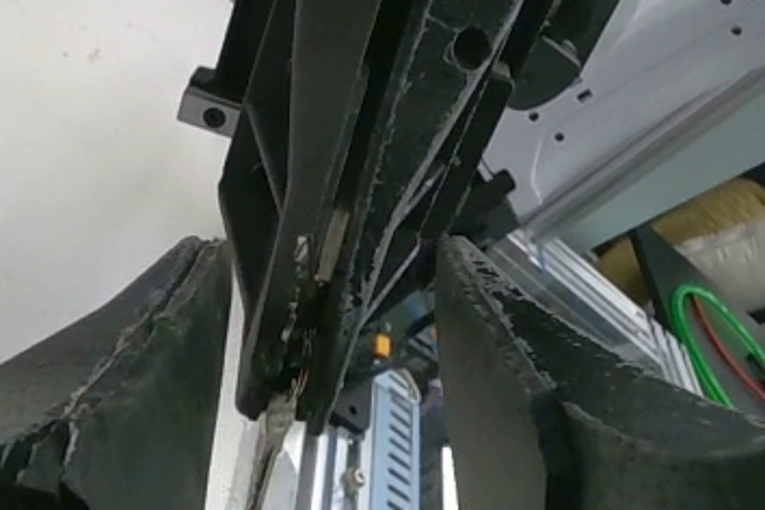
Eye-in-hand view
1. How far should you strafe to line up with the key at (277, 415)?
1 cm to the left
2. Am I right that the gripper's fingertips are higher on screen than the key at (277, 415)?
yes
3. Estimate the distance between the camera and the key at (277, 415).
15 cm
